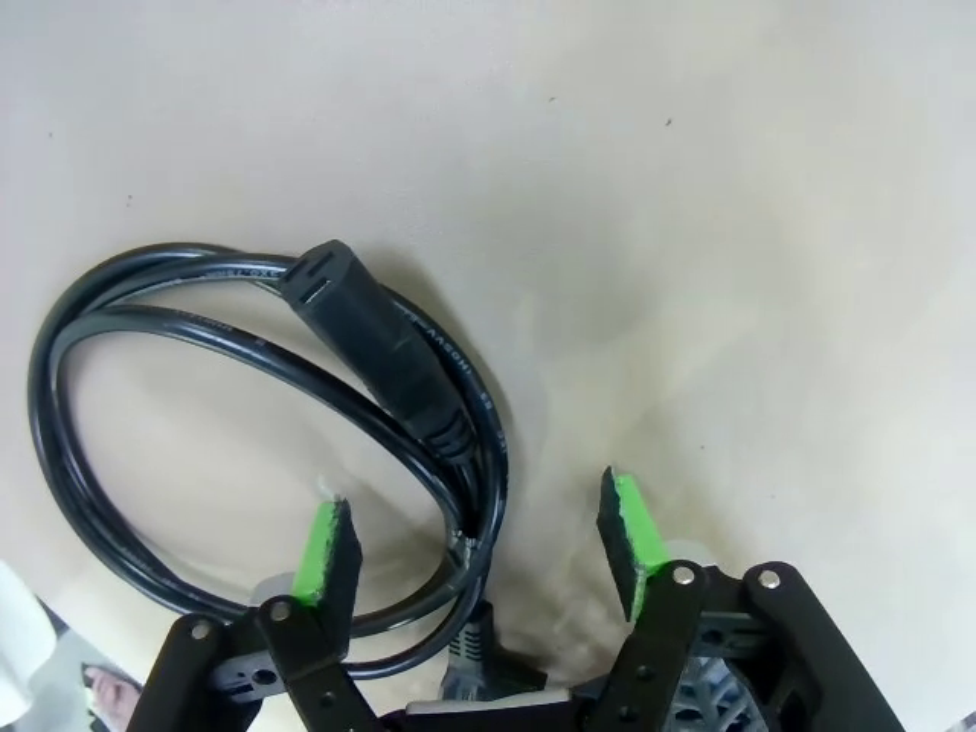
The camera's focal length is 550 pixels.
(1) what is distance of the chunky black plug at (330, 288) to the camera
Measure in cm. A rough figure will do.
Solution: around 10 centimetres
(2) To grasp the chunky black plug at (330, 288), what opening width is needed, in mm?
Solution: around 14 millimetres
